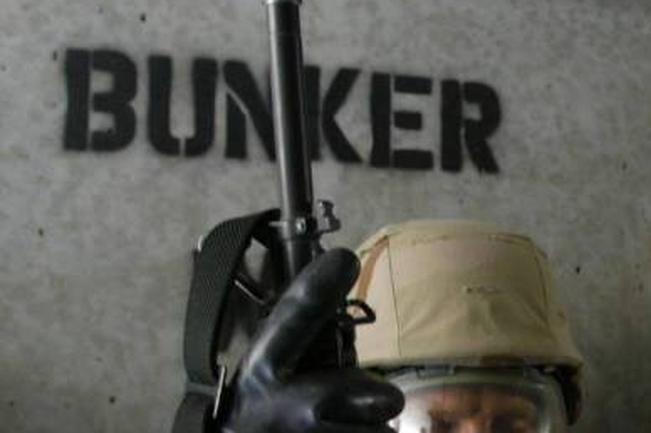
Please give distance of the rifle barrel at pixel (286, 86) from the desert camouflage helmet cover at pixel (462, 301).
0.350 m.

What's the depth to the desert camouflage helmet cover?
1.188 m.

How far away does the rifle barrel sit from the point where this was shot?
0.892 m.

